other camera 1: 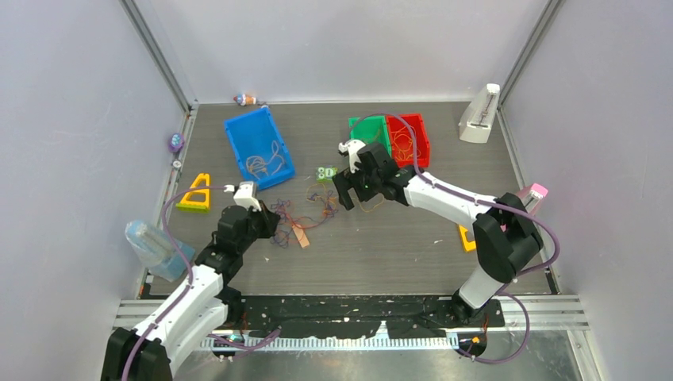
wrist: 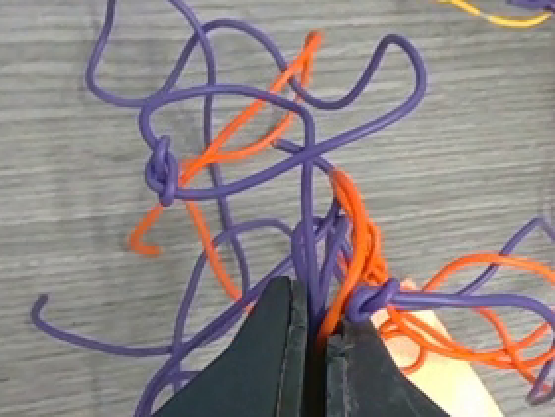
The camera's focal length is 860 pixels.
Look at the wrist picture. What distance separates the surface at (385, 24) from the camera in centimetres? 25 centimeters
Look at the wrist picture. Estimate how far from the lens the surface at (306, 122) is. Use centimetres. 21 centimeters
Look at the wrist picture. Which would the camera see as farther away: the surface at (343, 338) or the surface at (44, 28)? the surface at (44, 28)
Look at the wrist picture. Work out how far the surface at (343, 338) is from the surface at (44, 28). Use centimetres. 14 centimeters
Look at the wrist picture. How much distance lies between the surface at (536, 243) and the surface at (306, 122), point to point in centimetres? 9 centimeters
